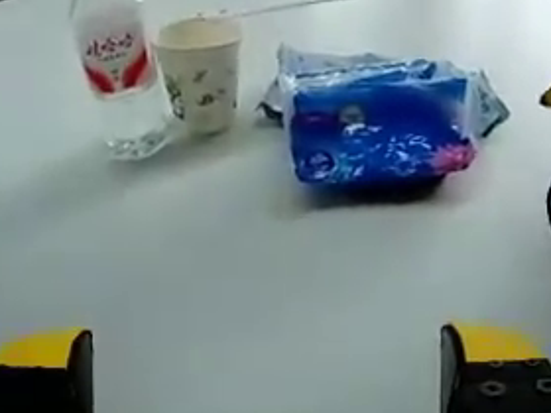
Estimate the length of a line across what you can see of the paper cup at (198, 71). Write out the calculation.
Real span ≈ 10.0 cm
Edges: (198, 16), (198, 134)
Apparent span = 134 - 16 = 118 px
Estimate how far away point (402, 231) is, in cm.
25.1
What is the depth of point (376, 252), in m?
0.24
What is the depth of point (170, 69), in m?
0.30
